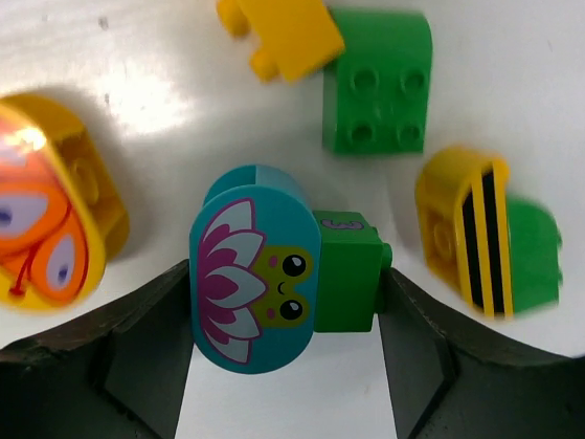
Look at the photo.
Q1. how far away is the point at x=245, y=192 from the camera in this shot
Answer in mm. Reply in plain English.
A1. In camera coordinates, the point at x=245, y=192 has a depth of 115 mm.

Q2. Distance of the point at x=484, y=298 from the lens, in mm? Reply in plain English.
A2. The point at x=484, y=298 sits 145 mm from the camera.

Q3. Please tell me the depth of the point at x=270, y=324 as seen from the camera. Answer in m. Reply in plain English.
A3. In this image, the depth of the point at x=270, y=324 is roughly 0.13 m.

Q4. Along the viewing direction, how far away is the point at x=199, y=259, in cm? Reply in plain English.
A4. The range from the camera to the point at x=199, y=259 is 12 cm.

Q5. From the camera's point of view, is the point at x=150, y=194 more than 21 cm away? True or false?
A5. false

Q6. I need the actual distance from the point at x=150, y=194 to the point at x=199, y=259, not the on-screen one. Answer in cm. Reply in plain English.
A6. distance from the point at x=150, y=194 to the point at x=199, y=259 is roughly 4 cm

